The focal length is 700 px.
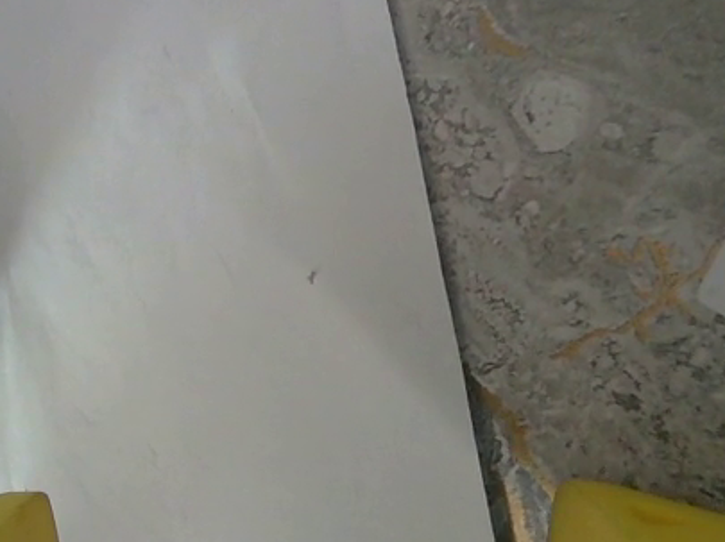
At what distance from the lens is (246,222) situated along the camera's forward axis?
0.134 meters

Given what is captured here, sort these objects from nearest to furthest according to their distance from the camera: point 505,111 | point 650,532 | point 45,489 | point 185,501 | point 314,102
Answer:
1. point 650,532
2. point 505,111
3. point 314,102
4. point 185,501
5. point 45,489

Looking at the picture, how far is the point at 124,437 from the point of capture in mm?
165

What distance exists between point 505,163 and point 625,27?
0.023 metres

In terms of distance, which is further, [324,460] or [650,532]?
[324,460]

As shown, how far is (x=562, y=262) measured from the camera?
0.322 ft

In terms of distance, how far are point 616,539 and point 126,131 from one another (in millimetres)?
128

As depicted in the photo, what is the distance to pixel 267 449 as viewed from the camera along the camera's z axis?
0.135 meters

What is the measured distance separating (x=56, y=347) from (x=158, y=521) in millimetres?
56

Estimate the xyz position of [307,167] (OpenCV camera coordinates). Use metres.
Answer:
(-0.010, -0.019, 0.124)

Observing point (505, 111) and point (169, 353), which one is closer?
point (505, 111)

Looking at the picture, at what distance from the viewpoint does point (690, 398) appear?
9.0cm

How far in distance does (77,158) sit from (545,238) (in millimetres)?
122

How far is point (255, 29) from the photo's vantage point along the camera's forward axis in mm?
129

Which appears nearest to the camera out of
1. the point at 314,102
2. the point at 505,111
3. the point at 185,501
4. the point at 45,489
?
the point at 505,111

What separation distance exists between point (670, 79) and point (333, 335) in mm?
65

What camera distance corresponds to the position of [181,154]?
14.5 centimetres

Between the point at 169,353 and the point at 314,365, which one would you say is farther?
the point at 169,353

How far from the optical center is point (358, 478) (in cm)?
12.2

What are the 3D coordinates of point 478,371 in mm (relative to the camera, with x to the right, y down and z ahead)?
(17, 15, 107)

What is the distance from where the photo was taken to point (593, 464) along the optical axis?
0.320ft

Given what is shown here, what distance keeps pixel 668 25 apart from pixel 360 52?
47 millimetres

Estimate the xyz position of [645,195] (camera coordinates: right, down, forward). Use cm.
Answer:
(3.5, -0.9, 9.1)
